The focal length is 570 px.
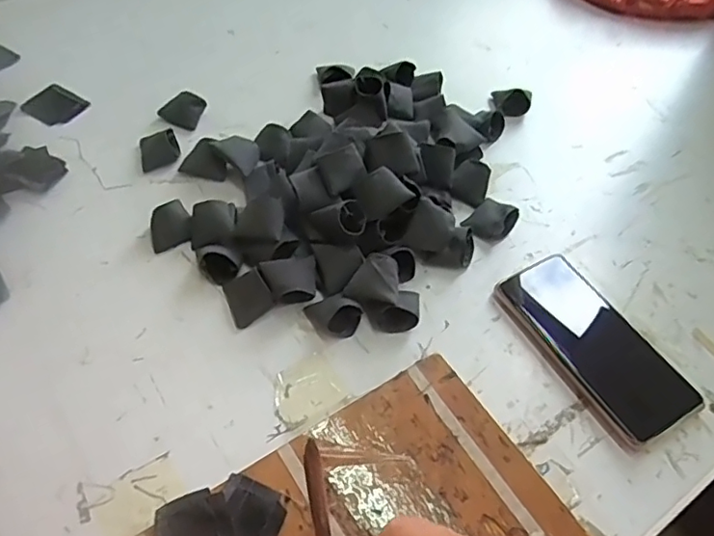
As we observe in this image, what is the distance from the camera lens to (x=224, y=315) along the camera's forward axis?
18.11 inches

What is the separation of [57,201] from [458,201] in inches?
14.51

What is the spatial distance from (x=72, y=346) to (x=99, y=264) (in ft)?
0.258

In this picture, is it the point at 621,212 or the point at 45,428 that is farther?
the point at 621,212

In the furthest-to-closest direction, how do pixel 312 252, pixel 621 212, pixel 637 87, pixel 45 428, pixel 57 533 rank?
pixel 637 87
pixel 621 212
pixel 312 252
pixel 45 428
pixel 57 533

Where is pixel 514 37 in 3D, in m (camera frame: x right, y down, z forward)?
(0.195, -0.286, 0.710)

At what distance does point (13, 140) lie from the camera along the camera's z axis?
1.809ft

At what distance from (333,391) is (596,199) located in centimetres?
32.3

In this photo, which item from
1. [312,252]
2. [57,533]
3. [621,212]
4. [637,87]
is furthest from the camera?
[637,87]

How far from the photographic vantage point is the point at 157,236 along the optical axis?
1.610 ft

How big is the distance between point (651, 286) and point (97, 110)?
565 mm

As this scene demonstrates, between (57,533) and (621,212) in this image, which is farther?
(621,212)

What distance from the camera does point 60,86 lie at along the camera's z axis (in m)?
0.611

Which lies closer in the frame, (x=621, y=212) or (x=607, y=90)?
(x=621, y=212)

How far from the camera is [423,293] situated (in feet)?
1.587

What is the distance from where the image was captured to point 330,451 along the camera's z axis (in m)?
0.387

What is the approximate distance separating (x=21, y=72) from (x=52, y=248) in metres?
0.259

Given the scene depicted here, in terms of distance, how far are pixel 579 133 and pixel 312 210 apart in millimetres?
333

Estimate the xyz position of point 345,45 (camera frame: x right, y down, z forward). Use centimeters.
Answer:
(-1.4, -27.2, 70.1)

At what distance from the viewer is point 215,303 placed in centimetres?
46.6

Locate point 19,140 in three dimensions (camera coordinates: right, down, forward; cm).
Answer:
(-32.6, -12.3, 55.5)

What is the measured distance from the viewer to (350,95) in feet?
1.956

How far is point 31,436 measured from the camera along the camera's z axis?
0.394 m
